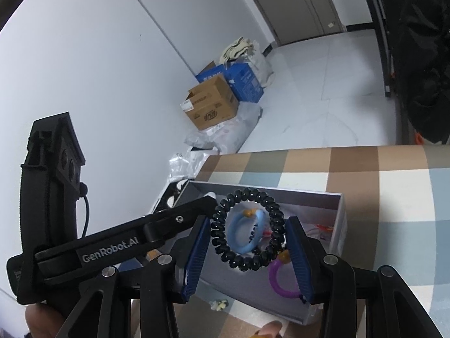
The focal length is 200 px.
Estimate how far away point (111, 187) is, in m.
0.794
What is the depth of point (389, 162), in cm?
18.7
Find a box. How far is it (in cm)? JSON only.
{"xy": [211, 103], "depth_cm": 101.5}
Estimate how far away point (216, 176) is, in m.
0.319
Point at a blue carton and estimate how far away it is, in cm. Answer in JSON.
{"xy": [240, 78], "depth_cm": 116.5}
